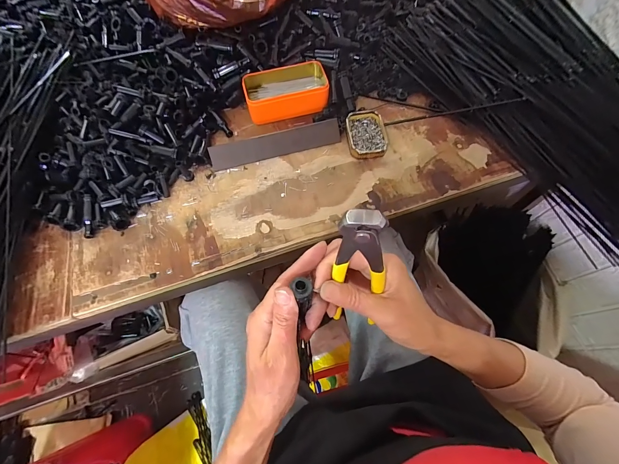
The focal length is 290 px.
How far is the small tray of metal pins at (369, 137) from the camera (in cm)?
49.5
